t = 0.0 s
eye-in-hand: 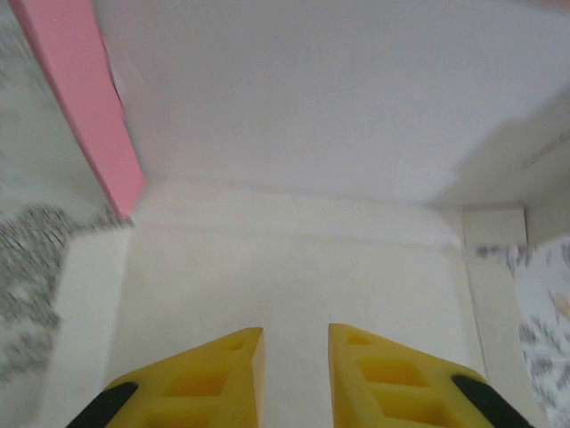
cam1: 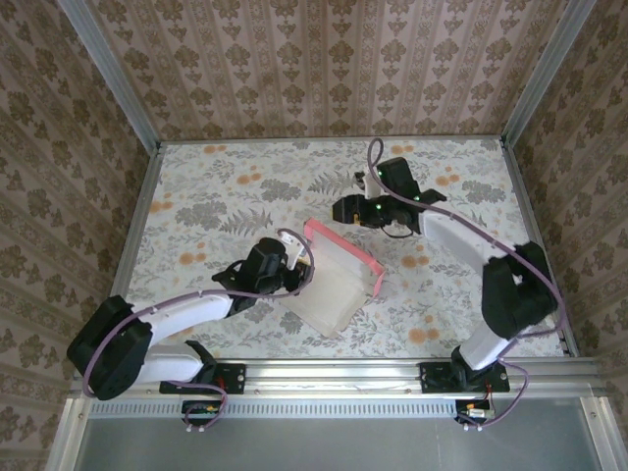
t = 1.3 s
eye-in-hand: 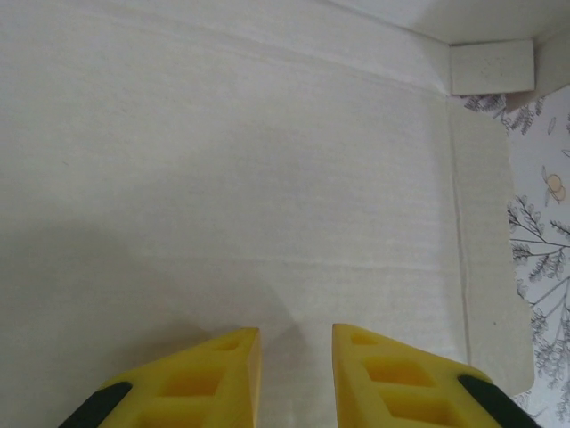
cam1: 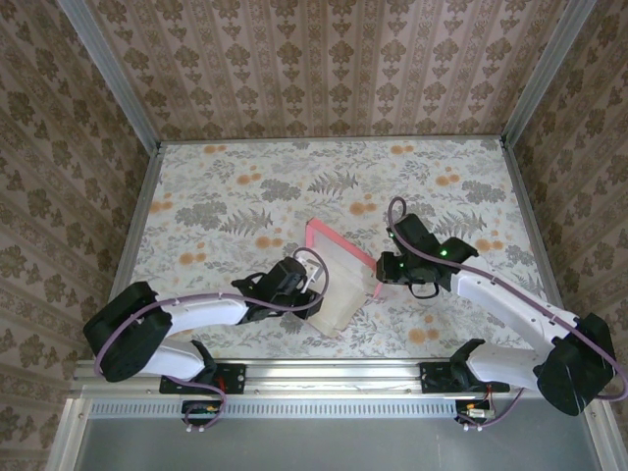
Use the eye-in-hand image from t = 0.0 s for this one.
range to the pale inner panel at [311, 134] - 6 inches
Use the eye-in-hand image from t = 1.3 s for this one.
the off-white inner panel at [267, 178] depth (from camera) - 5 inches
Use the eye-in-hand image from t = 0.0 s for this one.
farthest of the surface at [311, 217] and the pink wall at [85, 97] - the surface at [311, 217]
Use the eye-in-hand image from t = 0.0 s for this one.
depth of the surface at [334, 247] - 8 inches
